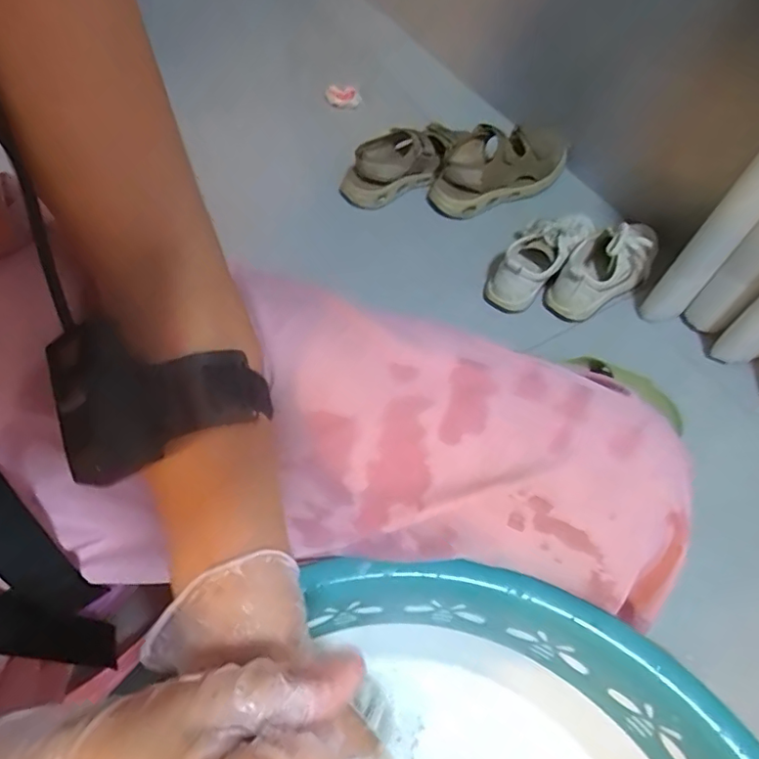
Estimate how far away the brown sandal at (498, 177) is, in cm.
91.5
